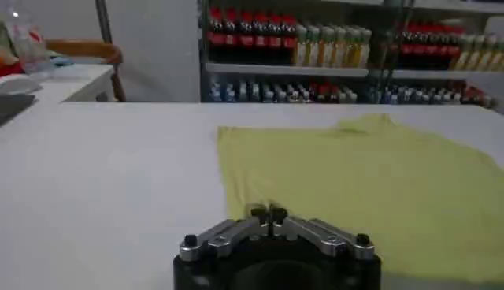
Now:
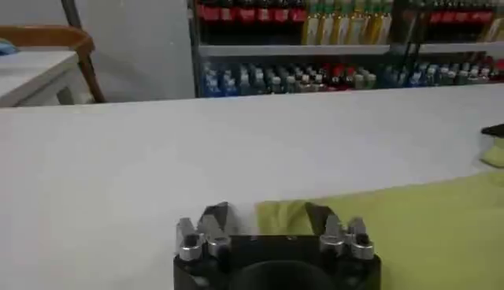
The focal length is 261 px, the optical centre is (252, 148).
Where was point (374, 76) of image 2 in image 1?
[356, 95]
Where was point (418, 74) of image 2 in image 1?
[395, 96]
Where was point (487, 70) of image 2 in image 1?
[459, 96]
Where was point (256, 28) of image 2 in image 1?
[253, 51]
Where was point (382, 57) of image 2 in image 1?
[362, 80]
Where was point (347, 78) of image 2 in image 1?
[332, 96]
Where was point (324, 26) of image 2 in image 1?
[311, 52]
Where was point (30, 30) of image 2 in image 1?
[73, 44]
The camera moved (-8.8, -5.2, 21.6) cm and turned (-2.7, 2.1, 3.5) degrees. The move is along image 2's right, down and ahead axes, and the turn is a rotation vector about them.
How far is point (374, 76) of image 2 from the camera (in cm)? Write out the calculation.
Same point in image 1: (356, 95)
Lens distortion: small
With the camera's turn undone = (356, 95) rotated by (2.7, -2.1, -3.5) degrees = (342, 77)
Shift in x = 342 - 374 = -32 px
Pixels from centre = 342 - 252 = 90 px
Depth = (focal length × move right - pixels from centre × move ahead) / shift = (261 × (-8.8) - 90 × 21.6) / (-32) = (-2296.8 - 1944) / (-32) = -4240.8 / (-32) = 132.5 cm
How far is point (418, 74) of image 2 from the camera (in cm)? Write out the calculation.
Same point in image 1: (395, 96)
Lens distortion: small
With the camera's turn undone = (395, 96) rotated by (2.7, -2.1, -3.5) degrees = (381, 76)
Shift in x = 381 - 418 = -37 px
Pixels from centre = 381 - 252 = 129 px
Depth = (focal length × move right - pixels from centre × move ahead) / shift = (261 × (-8.8) - 129 × 21.6) / (-37) = (-2296.8 - 2786.4) / (-37) = -5083.2 / (-37) = 137.4 cm
